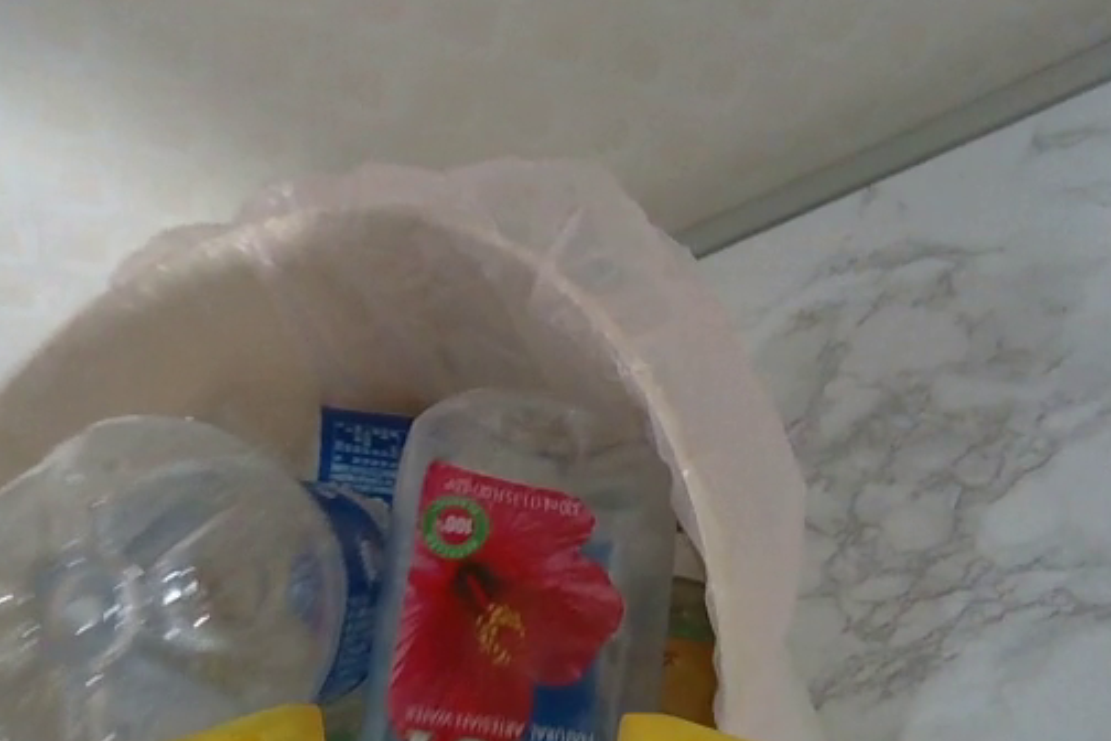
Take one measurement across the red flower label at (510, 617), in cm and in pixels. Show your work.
Actual size ~ 3.8 cm
Opposite edges: (405, 599), (610, 635)
Apparent size = sqrt((610 - 405)**2 + (635 - 599)**2) = 208 px
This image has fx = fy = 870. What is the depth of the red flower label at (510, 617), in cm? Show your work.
Depth = focal length * actual size / apparent size = 870 * 3.8 / 208 = 15.9 cm
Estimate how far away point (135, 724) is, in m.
0.128
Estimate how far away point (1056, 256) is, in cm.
42.8
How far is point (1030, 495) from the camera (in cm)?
38.9
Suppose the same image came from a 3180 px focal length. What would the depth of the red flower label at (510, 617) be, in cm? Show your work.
Depth = focal length * actual size / apparent size = 3180 * 3.8 / 208 = 58.1 cm
